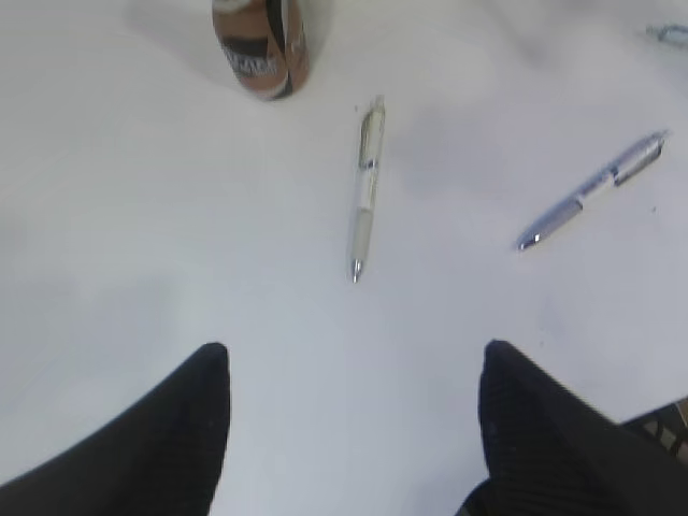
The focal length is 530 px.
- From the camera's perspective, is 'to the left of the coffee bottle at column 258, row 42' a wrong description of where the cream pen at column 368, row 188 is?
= yes
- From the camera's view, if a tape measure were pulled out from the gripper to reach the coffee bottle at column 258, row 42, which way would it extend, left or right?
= left
